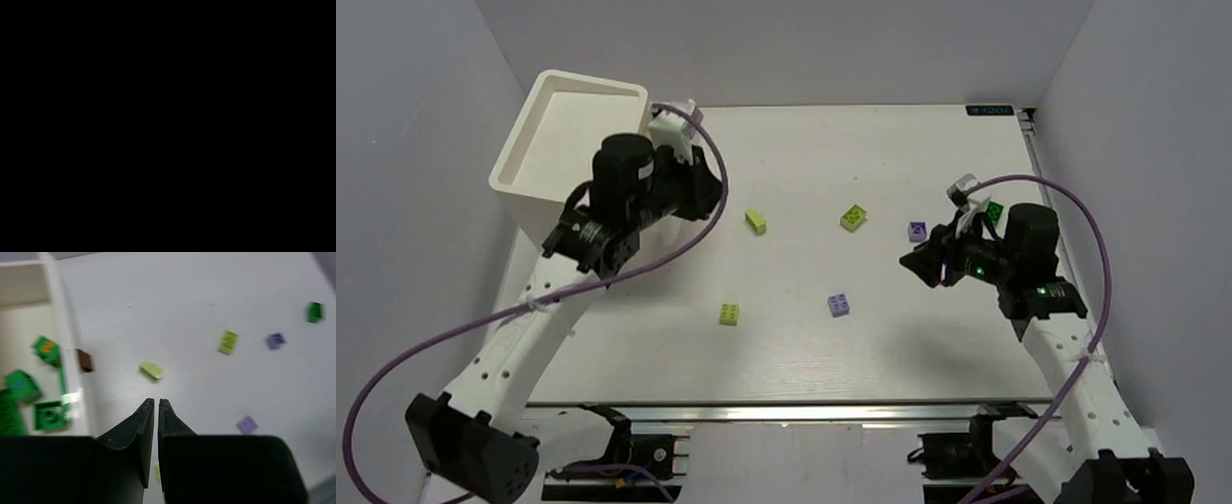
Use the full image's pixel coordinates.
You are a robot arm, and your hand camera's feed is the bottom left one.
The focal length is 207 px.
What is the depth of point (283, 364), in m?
0.52
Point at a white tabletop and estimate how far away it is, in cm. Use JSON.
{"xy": [209, 283], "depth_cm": 54.2}
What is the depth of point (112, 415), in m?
0.42
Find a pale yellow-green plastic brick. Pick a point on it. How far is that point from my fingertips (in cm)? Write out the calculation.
Where the fingertips would meet: at (156, 403), depth: about 14.9 cm
Pale yellow-green plastic brick: at (151, 370), depth: about 42.7 cm
Ahead = object depth - fingertip depth = 42.7 - 14.9 = 27.8 cm
Right of the fingertips: about -2.1 cm
Down from the fingertips: about -3.7 cm
Distance = sqrt(ahead^2 + right^2 + down^2) = sqrt(27.8^2 + (-2.1)^2 + (-3.7)^2) = 28.1 cm
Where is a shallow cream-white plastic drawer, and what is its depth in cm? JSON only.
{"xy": [59, 315], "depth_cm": 22.1}
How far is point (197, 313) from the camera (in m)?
0.51
